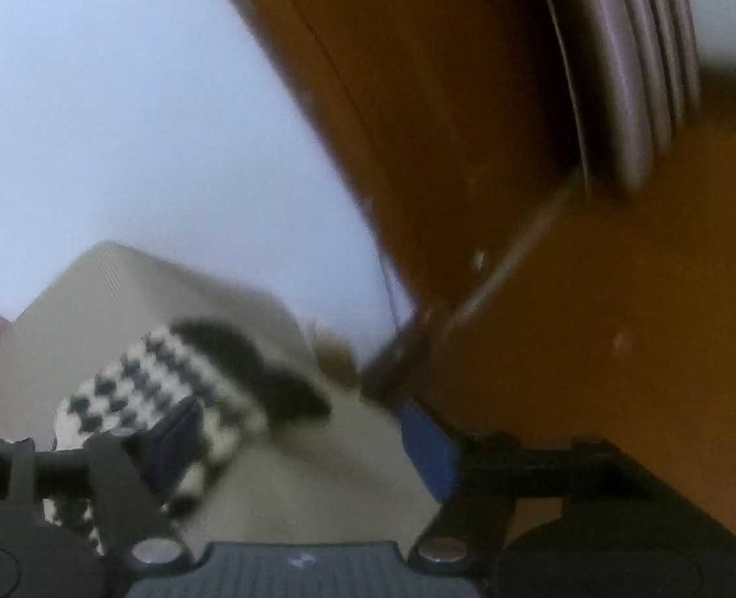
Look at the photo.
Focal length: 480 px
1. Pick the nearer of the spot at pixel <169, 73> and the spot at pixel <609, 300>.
spot at pixel <169, 73>
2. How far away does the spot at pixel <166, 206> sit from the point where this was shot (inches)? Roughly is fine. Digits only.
21
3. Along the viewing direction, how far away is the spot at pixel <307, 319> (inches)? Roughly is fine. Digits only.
29
